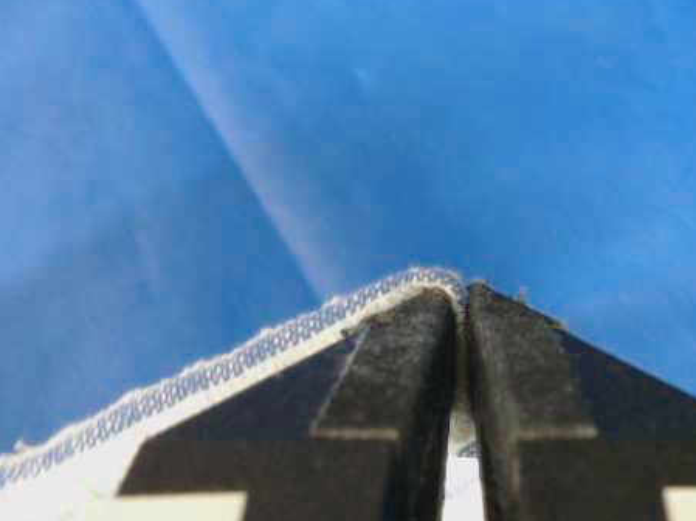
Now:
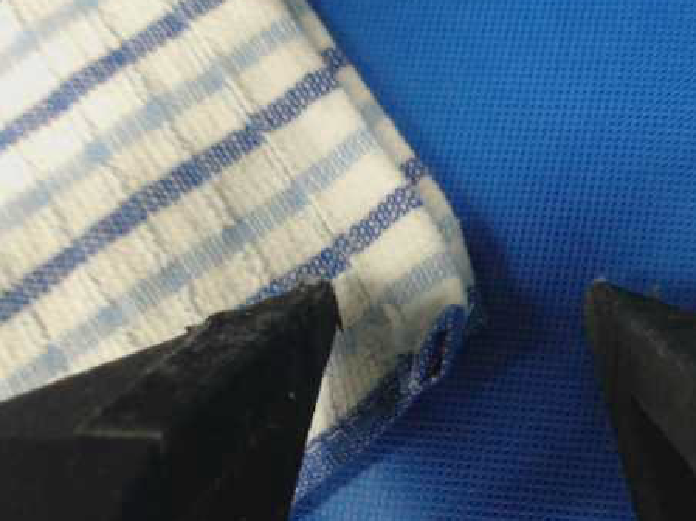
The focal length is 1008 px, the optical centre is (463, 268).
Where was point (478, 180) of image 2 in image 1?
hidden
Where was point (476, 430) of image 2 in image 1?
out of view
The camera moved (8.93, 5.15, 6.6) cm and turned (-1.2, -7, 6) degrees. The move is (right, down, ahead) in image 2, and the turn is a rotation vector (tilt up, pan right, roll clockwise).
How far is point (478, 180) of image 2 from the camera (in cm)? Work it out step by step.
In image 1: hidden, so can't triangulate
Depth by eye ≈ 18.3 cm
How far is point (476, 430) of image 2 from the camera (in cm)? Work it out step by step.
In image 1: out of view, so can't triangulate
Depth by eye ≈ 17.5 cm
